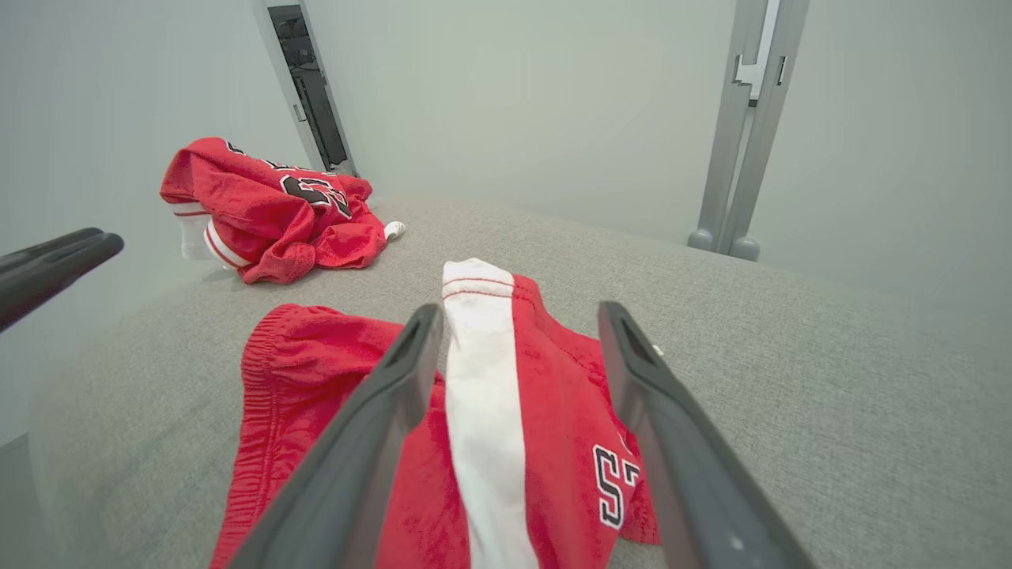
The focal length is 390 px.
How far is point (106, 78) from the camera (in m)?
0.602
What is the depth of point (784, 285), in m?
0.320
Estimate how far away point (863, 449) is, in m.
0.194
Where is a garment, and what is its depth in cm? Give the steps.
Location: (275, 218)
Opposite edges: (160, 189), (378, 252)
Span in pixels = sqrt((378 - 160)**2 + (252 - 189)**2) = 227 px
Real span ~ 22.0 cm
Depth = focal length * real span / span in pixels = 390 * 22.0 / 227 = 37.8 cm
